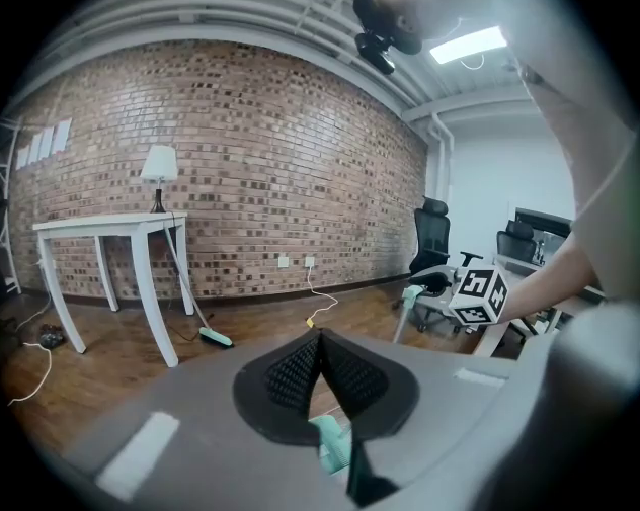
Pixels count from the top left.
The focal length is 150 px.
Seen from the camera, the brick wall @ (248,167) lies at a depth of 0.99 meters.
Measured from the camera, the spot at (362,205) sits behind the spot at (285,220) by 0.36 meters.
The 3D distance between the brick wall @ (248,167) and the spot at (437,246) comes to 1.87 meters.
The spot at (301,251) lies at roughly 1.38 meters from the camera.
